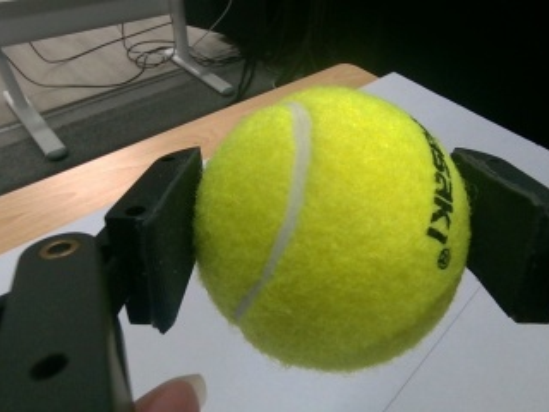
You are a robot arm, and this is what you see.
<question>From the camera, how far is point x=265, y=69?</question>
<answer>6.7 feet</answer>
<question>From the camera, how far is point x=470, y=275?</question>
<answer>1.1 feet</answer>
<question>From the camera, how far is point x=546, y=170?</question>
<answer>1.5 feet</answer>
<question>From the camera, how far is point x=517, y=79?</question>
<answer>3.3 feet</answer>
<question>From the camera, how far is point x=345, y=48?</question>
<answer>5.0 feet</answer>
